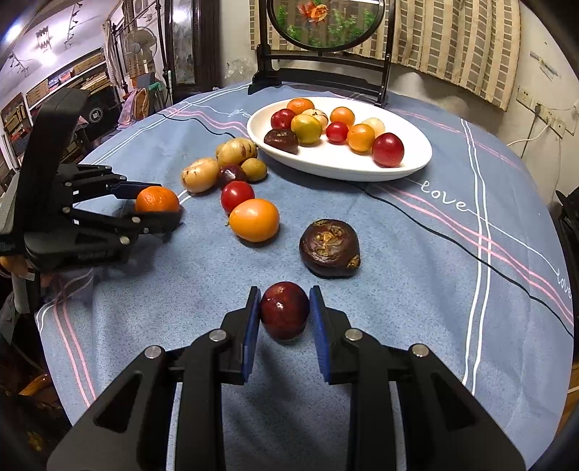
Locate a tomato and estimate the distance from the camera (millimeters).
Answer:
(237, 195), 188 millimeters

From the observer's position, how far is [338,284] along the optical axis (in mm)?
152

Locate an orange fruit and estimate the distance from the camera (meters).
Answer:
(254, 220), 0.163 meters

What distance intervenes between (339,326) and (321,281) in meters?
0.072

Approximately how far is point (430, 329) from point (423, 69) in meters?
1.057

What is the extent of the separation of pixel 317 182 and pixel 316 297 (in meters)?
0.152

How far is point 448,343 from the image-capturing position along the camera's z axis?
11.2 cm

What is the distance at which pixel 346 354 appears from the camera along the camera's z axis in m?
0.068

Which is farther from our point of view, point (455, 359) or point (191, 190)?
point (191, 190)

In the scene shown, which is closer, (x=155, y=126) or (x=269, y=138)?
(x=269, y=138)

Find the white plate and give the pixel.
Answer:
(413, 159)

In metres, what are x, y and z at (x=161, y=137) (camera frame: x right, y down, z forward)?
(-0.232, -0.184, 0.338)

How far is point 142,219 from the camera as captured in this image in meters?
0.154

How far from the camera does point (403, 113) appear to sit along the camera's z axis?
0.399 metres

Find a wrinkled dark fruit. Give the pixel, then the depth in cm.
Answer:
(329, 247), 14.9 cm

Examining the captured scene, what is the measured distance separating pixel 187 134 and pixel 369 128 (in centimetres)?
28.5

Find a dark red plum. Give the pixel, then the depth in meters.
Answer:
(284, 311), 0.105 meters

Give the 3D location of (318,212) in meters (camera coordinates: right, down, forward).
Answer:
(0.029, -0.022, 0.201)

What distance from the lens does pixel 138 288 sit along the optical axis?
0.148 metres

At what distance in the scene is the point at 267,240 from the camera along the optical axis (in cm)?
18.2

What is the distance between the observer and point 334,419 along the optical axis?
92 mm

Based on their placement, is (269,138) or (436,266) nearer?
(436,266)
